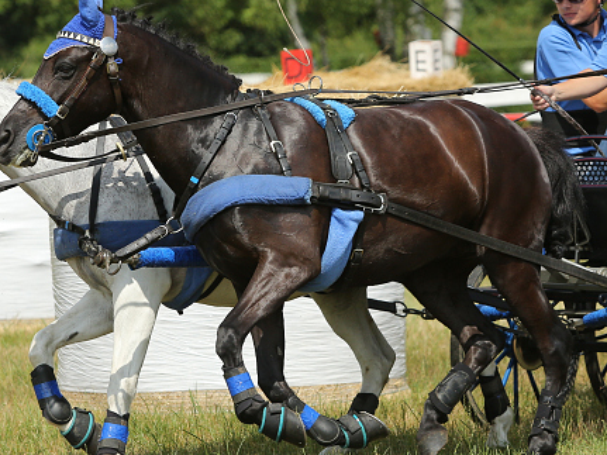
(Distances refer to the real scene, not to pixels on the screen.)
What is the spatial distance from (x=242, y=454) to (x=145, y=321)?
175 centimetres

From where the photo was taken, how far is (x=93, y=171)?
11.7 metres

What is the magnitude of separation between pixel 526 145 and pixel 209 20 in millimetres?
56093

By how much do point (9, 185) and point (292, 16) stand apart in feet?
149

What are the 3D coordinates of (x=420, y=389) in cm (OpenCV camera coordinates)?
(70, 97, 1621)

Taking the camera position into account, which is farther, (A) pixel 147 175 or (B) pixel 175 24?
(B) pixel 175 24

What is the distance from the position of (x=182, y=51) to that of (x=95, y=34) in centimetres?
66

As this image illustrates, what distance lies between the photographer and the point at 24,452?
13.2 meters

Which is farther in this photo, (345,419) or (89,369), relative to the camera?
(89,369)

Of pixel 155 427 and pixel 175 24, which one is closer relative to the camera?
pixel 155 427

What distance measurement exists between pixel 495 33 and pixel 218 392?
59334 millimetres

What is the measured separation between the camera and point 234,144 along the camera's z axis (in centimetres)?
1076

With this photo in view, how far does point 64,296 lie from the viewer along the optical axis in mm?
15164

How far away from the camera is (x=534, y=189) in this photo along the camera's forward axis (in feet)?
40.0

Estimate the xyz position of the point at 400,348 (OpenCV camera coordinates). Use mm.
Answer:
(578, 720, 16065)

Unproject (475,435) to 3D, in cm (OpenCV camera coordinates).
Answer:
(88, 106, 1376)

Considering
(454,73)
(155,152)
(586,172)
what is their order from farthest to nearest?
(454,73) → (586,172) → (155,152)

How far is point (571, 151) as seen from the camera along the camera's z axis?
44.2 ft

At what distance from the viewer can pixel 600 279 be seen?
1221 cm

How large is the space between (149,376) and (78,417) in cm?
352

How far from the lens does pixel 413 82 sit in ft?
66.7

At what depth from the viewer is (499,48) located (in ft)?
215

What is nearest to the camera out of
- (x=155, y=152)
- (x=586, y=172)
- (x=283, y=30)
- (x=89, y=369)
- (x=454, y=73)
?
(x=155, y=152)
